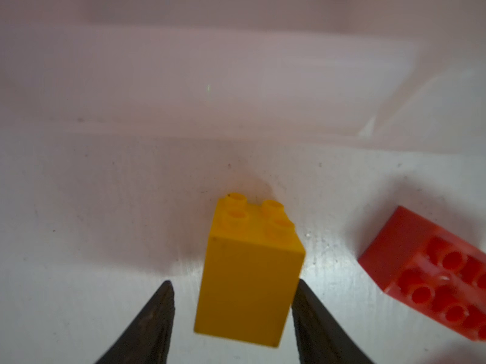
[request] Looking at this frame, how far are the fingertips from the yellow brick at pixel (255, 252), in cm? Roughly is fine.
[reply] 4 centimetres
